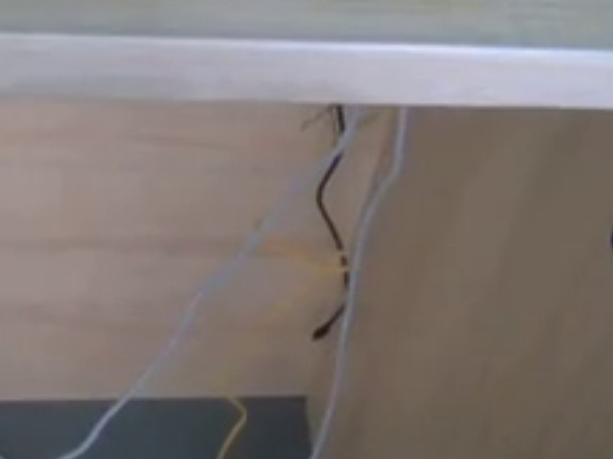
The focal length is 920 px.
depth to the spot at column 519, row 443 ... 651 millimeters
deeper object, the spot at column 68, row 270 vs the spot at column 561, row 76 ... the spot at column 68, row 270
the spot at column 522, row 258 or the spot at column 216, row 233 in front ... the spot at column 522, row 258
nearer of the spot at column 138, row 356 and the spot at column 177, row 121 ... the spot at column 177, row 121
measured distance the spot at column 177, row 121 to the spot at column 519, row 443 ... 418 millimeters
